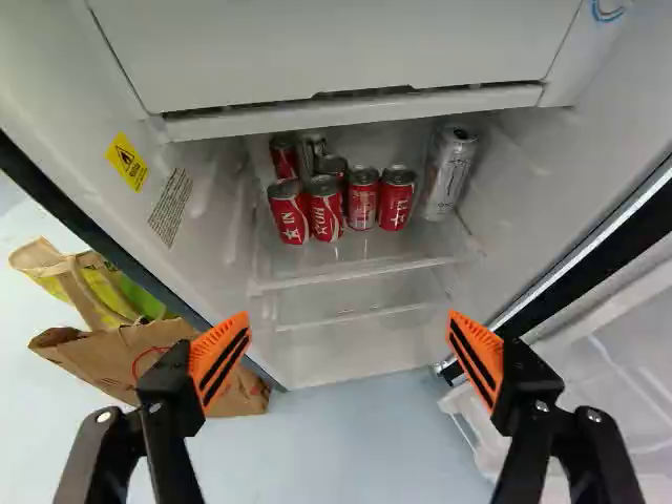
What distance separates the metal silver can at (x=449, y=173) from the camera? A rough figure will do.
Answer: The metal silver can at (x=449, y=173) sits about 39 centimetres away.
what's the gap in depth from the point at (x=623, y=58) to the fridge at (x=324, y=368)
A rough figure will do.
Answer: Roughly 46 centimetres.
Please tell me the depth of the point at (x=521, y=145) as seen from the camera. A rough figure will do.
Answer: I'd say 31 centimetres.
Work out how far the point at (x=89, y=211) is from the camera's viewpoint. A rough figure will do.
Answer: The camera is 15 centimetres from the point at (x=89, y=211).
